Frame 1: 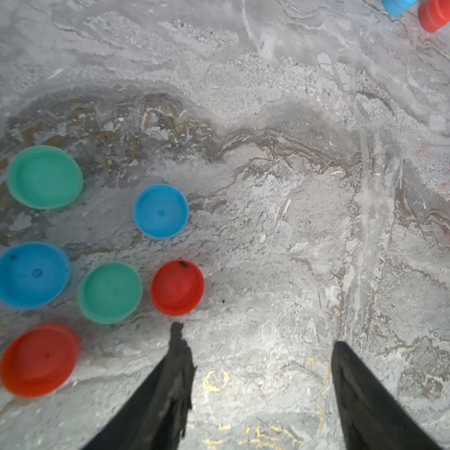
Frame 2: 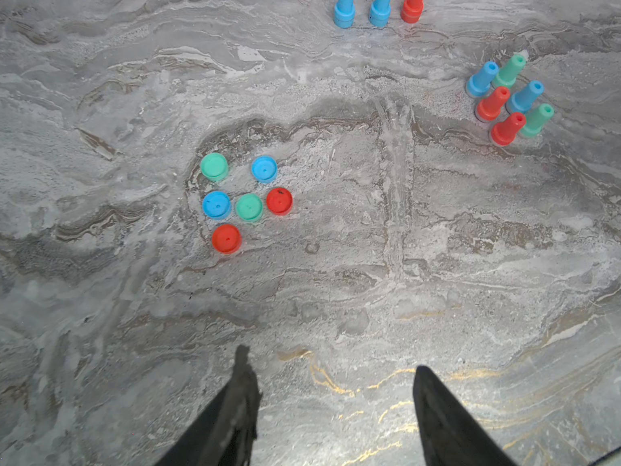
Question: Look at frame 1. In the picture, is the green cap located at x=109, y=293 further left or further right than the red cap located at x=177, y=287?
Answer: left

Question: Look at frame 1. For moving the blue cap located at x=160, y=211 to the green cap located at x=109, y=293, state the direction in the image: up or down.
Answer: down

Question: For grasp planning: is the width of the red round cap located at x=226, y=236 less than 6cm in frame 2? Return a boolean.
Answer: True

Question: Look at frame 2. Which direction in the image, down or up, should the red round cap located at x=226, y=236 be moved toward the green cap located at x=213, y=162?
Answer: up

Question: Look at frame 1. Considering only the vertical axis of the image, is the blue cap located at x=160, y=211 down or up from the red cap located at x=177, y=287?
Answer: up

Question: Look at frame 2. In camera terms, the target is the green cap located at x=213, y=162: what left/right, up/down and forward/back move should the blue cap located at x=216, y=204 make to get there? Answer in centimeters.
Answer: left by 0.8, up by 4.1, forward by 1.3

